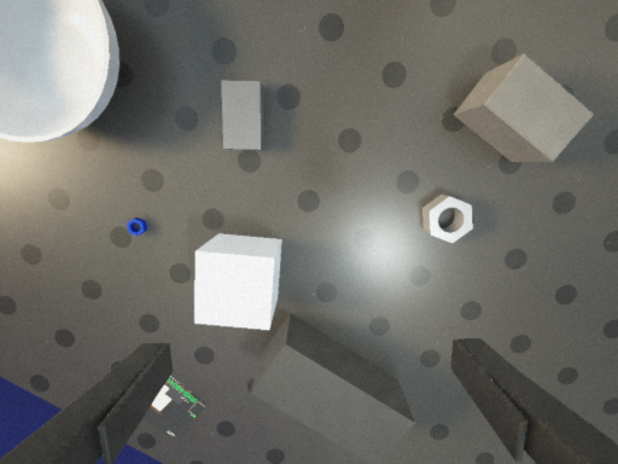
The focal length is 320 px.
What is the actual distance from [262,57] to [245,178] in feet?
0.299

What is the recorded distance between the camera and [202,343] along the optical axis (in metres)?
0.289

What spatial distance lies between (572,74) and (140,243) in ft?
1.201

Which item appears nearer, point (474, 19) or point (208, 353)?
point (474, 19)

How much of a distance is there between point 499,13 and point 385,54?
85mm

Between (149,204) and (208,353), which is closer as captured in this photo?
(149,204)

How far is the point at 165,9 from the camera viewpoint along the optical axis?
231mm

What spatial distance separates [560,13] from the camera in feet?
0.748

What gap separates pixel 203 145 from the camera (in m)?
0.251

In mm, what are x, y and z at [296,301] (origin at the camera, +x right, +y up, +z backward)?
(-11, -61, -279)

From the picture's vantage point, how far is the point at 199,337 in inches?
11.34

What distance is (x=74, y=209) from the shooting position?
10.40 inches

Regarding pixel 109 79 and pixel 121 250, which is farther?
pixel 121 250

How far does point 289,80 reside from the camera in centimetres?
24.0

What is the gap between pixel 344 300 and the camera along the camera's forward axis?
10.95 inches

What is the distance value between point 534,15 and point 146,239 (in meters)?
0.345

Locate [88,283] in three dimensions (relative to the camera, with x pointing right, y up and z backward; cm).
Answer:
(-19.4, -4.5, -27.8)
